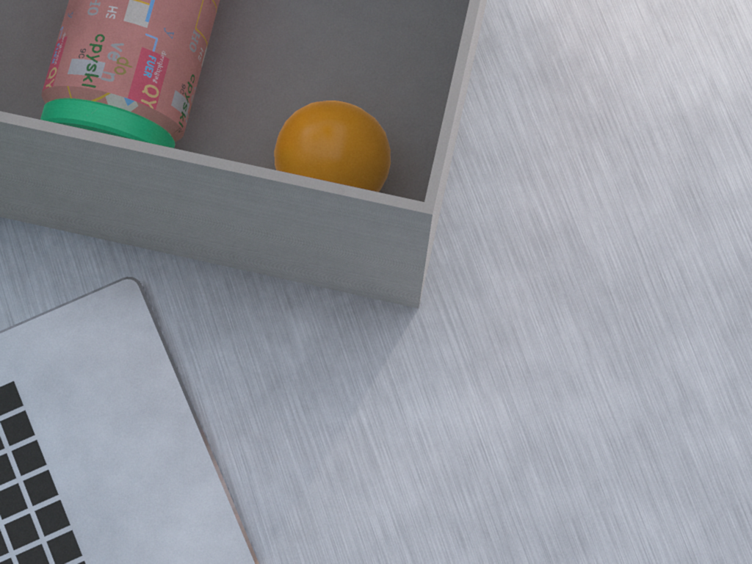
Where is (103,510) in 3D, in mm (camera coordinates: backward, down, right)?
(-732, 132, -158)

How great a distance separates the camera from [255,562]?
28.57 inches

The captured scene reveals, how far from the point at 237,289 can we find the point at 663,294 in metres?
0.26

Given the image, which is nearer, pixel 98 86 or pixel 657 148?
pixel 98 86

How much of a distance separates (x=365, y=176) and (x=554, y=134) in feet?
0.46

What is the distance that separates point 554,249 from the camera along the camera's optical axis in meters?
0.78

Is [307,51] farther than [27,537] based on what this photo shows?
Yes

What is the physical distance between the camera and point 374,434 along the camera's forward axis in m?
0.75

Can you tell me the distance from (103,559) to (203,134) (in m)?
0.26

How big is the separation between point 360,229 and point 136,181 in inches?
4.41

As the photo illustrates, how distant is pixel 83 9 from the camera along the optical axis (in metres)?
0.72

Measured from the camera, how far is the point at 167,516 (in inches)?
28.77

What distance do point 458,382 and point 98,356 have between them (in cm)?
21.5

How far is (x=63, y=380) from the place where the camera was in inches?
29.43

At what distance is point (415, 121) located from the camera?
0.79m

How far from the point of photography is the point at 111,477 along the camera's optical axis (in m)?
0.74

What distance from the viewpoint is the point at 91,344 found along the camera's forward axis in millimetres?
752

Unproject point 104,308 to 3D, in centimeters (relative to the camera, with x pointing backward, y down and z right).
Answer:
(-75.7, 1.6, -16.3)

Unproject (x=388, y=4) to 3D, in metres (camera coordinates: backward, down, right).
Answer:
(-0.806, -0.178, 0.008)

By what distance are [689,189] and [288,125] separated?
0.25 meters

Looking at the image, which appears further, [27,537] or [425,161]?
[425,161]
